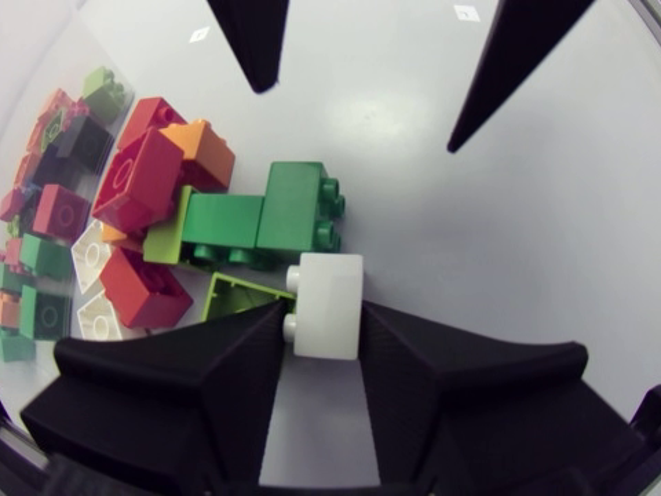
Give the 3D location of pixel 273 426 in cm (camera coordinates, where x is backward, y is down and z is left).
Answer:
(-11.6, 7.7, 2.4)

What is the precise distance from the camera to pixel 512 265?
113 millimetres

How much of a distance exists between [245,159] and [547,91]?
0.169 m

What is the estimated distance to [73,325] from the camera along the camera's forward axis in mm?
148

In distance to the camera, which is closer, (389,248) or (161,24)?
(389,248)

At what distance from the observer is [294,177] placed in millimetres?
105

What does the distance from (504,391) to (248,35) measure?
0.107 meters

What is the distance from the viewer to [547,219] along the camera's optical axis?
113 mm

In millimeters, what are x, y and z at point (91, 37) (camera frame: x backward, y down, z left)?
(-123, -133, 156)

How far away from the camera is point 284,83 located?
0.154 metres

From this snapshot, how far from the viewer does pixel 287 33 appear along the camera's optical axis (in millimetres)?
165

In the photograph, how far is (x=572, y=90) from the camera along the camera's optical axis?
0.400 feet

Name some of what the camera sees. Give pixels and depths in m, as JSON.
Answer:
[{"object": "small white duplo brick", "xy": [322, 306], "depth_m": 0.094}]

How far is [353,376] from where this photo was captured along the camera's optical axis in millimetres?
116

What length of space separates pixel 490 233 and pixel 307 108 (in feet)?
0.348

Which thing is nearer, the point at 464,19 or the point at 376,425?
the point at 376,425

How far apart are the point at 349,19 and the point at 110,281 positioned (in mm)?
198

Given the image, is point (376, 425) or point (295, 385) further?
point (295, 385)
